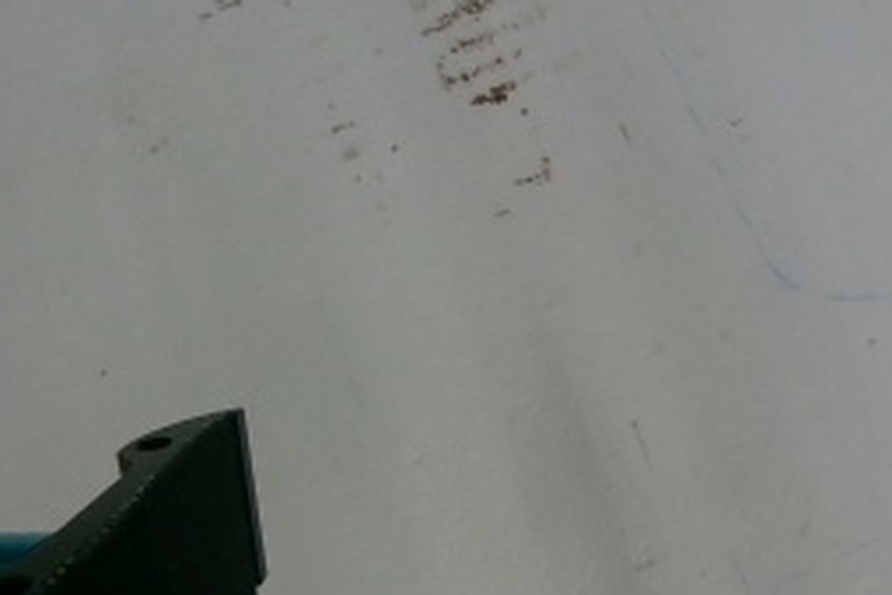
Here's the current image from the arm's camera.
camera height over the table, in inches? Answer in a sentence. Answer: The lens's height over the table is 10 inches.
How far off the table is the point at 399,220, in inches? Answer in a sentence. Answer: Relative to the table, the height of the point at 399,220 is 0 inches.
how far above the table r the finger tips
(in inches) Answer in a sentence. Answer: The fingertips are 5 inches off the table.
